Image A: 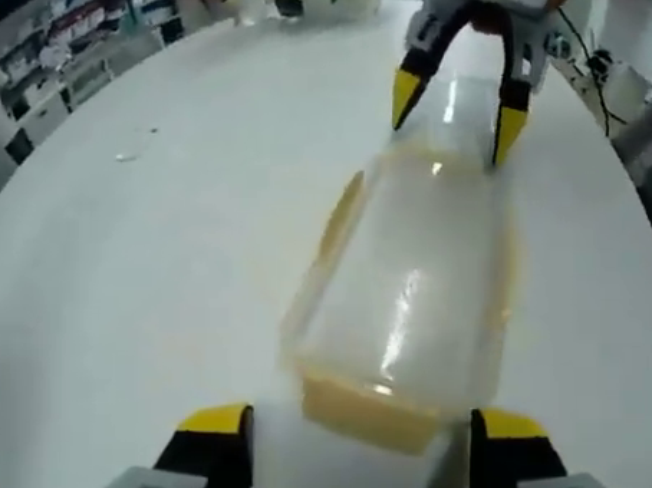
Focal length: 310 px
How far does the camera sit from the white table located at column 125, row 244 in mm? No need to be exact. 214
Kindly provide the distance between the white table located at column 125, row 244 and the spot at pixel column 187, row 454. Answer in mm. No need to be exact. 207
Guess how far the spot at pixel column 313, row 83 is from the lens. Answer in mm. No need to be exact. 348
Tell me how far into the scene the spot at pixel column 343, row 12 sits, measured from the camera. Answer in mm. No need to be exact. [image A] 590
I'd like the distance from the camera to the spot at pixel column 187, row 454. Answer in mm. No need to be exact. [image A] 62
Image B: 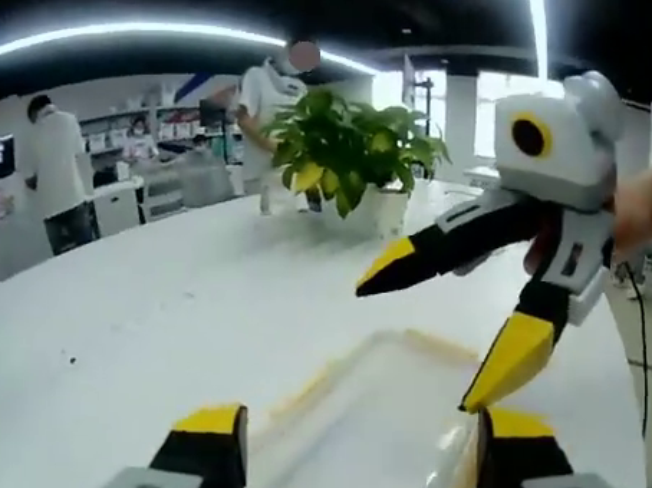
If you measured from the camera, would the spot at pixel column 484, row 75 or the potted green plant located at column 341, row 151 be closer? potted green plant located at column 341, row 151
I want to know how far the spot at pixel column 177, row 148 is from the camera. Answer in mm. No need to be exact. 4828
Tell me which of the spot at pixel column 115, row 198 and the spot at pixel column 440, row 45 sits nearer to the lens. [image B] spot at pixel column 115, row 198
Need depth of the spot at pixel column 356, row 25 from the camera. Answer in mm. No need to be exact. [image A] 586
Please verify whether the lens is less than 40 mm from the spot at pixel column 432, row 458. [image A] no
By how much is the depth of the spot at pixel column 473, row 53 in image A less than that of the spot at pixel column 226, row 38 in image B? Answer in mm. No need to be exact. 3529
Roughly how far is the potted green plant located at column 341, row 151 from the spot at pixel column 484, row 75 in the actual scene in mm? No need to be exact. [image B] 5912
